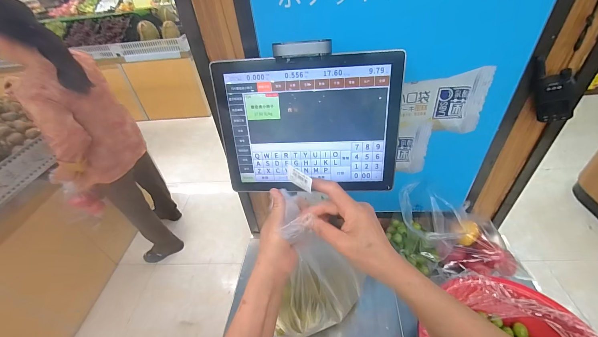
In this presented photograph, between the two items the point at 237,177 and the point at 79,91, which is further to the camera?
the point at 79,91

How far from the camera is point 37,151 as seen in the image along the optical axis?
52.29 inches

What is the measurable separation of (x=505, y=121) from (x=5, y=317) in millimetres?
2029

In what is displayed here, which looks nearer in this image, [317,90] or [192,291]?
[317,90]

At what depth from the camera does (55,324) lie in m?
1.364

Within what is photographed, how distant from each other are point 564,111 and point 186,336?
1.736 metres

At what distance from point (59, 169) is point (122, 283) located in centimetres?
80.1

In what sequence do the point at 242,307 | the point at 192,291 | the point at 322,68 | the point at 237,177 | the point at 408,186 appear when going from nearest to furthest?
the point at 242,307
the point at 322,68
the point at 237,177
the point at 408,186
the point at 192,291

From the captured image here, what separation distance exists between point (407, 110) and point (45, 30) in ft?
4.538

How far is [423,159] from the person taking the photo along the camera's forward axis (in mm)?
665

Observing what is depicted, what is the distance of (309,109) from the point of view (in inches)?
20.09

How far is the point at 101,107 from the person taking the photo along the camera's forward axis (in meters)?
1.222

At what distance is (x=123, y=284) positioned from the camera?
1.636 metres

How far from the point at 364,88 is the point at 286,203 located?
258 millimetres

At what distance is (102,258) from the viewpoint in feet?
5.118

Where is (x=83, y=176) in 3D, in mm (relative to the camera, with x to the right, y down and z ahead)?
(-1092, 40, 1345)

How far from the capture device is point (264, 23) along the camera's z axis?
1.613 ft

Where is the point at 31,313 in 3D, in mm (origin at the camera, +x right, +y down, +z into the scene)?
(-1292, 701, 1279)

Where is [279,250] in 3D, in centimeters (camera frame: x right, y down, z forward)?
(-2.7, 11.3, 36.5)

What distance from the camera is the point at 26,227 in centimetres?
123.4

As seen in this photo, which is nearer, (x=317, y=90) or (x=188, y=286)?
(x=317, y=90)

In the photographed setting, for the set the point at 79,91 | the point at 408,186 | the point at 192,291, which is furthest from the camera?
the point at 192,291

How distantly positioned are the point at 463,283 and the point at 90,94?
154.4cm
